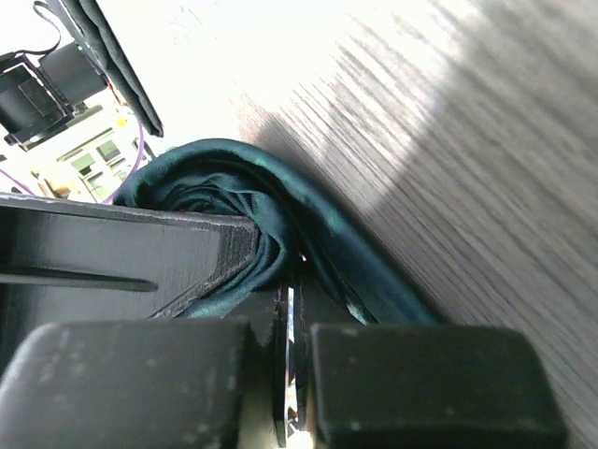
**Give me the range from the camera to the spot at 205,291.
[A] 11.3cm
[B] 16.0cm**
A

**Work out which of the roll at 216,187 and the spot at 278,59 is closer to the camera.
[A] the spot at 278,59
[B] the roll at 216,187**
A

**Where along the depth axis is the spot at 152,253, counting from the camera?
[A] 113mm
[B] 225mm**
A

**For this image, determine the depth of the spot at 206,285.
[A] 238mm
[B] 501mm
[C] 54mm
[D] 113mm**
D

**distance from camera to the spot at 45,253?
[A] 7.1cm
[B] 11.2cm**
B

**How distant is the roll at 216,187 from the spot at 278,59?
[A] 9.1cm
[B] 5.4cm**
B

